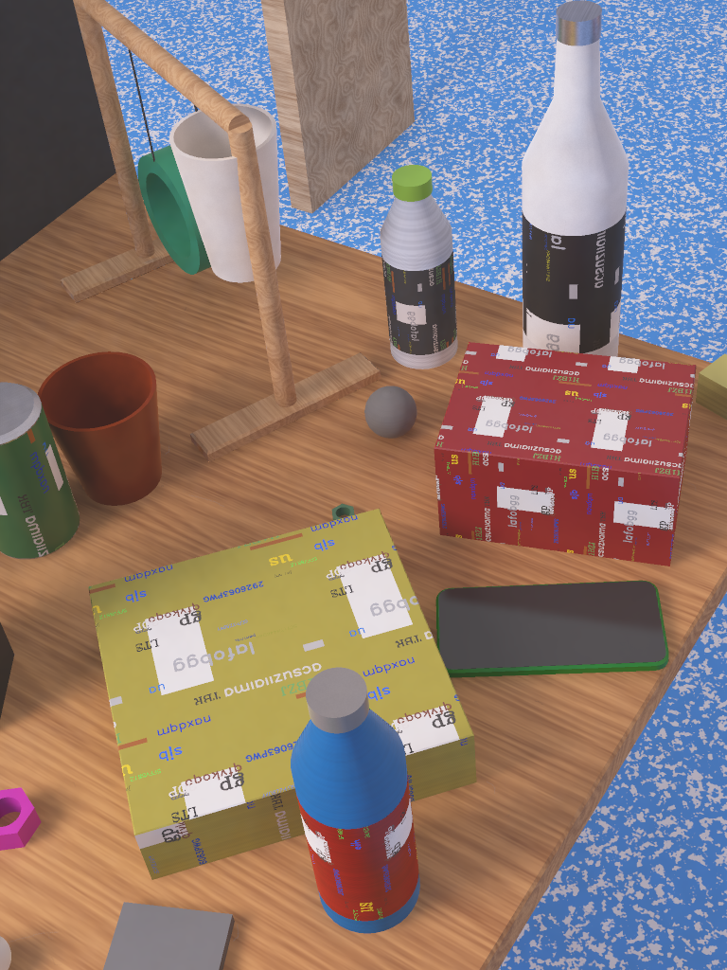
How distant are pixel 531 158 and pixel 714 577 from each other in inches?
12.59

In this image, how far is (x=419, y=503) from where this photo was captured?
1.006 meters

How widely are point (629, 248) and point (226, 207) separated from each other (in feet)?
5.733

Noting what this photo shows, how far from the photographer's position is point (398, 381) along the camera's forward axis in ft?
3.628

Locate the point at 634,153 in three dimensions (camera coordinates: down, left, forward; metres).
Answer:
(-0.682, -0.559, 2.797)

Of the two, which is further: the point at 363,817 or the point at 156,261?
the point at 156,261

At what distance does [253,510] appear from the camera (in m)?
1.017

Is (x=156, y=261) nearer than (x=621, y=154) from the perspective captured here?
No

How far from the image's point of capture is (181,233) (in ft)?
3.859

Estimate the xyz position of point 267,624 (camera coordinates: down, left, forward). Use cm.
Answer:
(9.0, 6.2, 87.0)

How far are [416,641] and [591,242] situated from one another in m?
0.328

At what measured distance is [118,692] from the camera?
2.762ft

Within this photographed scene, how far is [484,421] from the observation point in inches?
36.76

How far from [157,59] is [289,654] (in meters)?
0.441

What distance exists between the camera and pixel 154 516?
3.350 feet

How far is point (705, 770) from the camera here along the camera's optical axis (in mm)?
1764

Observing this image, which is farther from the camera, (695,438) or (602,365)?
(695,438)
